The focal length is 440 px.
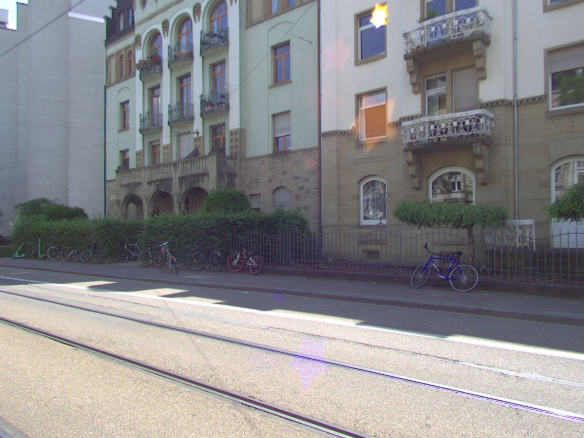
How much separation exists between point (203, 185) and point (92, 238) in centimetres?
597

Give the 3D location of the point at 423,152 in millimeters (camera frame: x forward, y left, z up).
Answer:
(16970, -5036, 2464)

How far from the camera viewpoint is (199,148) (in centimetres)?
2545

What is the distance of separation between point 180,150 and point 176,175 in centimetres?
344

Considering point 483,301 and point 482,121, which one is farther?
point 482,121

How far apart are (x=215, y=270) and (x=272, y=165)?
8.37 m

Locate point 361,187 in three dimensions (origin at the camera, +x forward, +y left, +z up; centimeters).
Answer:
(1962, -307, 134)

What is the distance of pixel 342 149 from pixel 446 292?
10.8 m

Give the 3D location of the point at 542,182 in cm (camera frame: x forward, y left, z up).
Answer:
(1491, -842, 120)

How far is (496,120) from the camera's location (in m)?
15.5

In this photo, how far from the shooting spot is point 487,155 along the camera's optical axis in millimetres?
15610

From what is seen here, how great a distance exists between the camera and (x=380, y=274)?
11.9 metres

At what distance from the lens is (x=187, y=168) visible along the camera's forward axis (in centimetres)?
2369

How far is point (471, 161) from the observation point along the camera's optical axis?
16.0 m

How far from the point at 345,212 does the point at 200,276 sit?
7.70 meters

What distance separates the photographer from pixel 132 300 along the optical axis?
10088 mm

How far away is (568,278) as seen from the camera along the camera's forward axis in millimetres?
10697

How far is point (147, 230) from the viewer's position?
1903 cm

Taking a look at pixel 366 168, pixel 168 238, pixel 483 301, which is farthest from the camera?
pixel 366 168

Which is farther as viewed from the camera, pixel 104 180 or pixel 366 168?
pixel 104 180

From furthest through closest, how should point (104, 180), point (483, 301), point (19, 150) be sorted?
1. point (19, 150)
2. point (104, 180)
3. point (483, 301)

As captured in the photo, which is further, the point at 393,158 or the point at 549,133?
the point at 393,158

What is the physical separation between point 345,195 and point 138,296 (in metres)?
11.5
